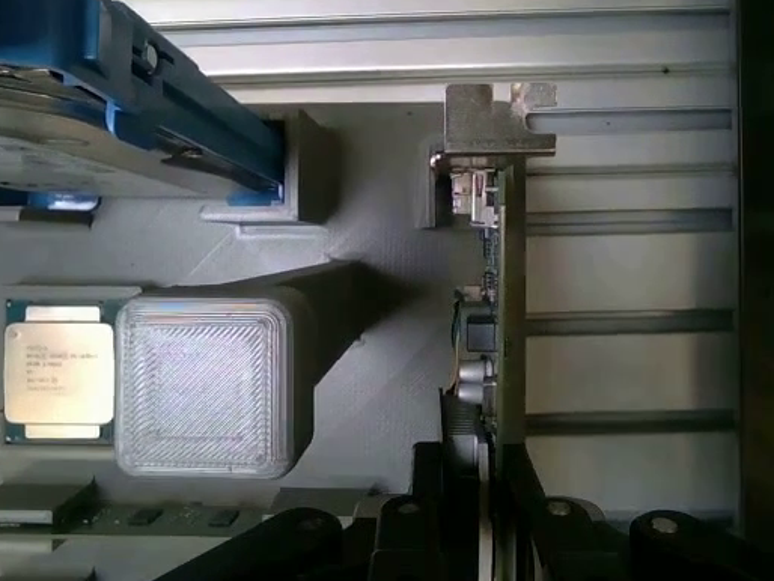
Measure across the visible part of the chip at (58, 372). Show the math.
Real span ~ 3.7 cm
Edge pixels: (58, 322), (58, 423)
Span in the image = 423 - 322 = 101 px
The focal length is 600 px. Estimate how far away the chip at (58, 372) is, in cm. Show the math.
Distance = focal length * real span / span in the image = 600 * 3.7 / 101 = 22.0 cm
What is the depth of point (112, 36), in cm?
8.9
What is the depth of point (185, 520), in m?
0.22
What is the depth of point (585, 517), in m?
0.10
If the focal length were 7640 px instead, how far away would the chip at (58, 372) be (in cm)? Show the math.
Distance = focal length * real span / span in the image = 7640 * 3.7 / 101 = 279.9 cm
